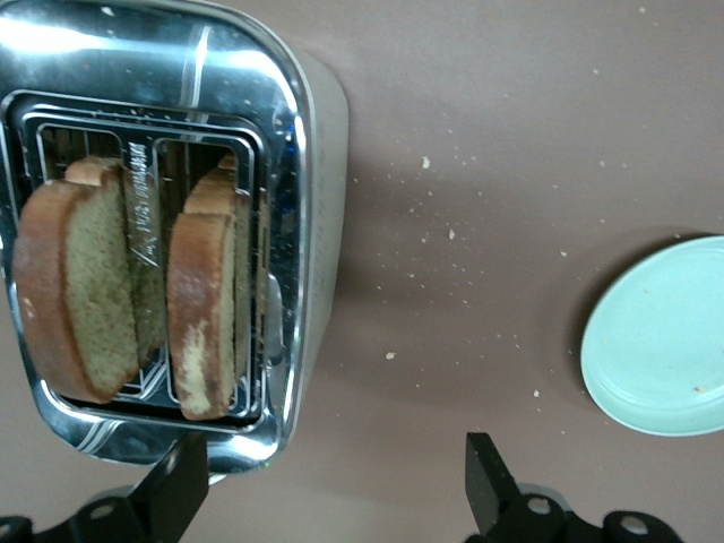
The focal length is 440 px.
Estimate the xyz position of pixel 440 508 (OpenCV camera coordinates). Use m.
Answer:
(0.085, 0.265, 0.497)

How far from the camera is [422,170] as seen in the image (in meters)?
0.363

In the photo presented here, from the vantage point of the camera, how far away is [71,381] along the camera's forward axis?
18.3 centimetres

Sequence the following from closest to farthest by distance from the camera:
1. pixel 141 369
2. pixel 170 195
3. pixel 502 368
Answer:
pixel 170 195
pixel 141 369
pixel 502 368

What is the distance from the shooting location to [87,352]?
18.3 cm

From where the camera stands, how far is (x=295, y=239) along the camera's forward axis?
0.202 metres

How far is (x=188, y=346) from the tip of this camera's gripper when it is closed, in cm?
6.8

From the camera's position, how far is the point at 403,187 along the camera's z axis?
369 millimetres

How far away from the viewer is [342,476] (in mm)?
488

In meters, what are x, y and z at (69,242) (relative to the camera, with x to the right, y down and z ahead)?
(-0.114, -0.013, 0.168)

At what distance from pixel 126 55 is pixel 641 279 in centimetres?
40.5

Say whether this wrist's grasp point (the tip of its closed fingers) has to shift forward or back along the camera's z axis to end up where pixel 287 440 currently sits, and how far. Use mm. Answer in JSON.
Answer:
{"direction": "forward", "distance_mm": 91}

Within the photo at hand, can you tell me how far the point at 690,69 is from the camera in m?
0.326

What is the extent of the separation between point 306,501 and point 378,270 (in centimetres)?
29.8

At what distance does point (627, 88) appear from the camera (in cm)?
33.3

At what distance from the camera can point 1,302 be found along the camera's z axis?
16.95 inches

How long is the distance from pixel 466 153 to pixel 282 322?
0.732 feet

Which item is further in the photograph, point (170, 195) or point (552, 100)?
point (552, 100)

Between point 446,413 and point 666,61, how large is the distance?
0.355 meters

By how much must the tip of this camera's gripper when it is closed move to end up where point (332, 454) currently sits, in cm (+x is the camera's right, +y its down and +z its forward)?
(-2.6, 13.2, 31.2)

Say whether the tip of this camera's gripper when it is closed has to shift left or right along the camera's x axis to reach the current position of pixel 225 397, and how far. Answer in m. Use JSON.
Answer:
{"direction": "left", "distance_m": 0.051}

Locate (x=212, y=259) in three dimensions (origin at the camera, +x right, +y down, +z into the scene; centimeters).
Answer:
(-5.9, -0.6, 16.7)

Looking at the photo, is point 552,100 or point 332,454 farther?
point 332,454

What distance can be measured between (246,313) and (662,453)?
469 mm

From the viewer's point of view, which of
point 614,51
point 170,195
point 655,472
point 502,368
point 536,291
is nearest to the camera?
point 170,195

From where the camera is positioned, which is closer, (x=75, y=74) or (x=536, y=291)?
(x=75, y=74)

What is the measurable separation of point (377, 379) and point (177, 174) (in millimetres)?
296
